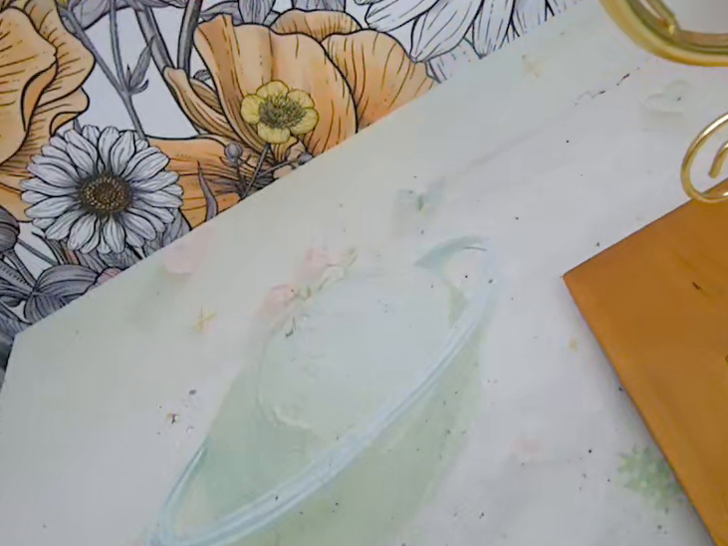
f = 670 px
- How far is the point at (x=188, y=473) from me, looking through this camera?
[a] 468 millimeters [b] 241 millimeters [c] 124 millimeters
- a
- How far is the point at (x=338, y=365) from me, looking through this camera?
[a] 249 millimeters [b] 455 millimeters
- b
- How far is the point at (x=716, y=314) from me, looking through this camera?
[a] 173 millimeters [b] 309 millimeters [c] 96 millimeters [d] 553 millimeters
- b
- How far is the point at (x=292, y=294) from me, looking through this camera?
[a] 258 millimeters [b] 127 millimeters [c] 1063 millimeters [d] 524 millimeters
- d
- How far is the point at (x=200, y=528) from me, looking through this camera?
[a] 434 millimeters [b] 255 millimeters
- a
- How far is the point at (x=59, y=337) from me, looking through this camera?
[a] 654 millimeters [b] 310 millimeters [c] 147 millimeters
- a
